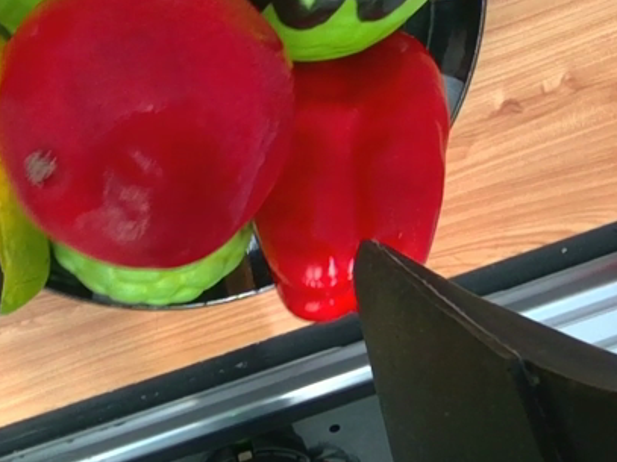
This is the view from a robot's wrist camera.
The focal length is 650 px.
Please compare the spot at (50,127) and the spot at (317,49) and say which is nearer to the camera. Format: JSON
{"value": "spot at (50,127)"}

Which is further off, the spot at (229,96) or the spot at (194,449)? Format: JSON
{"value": "spot at (194,449)"}

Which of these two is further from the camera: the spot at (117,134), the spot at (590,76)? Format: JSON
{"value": "spot at (590,76)"}

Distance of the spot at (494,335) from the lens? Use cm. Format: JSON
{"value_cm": 9.7}

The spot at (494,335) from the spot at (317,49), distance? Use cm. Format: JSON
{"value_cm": 11.3}

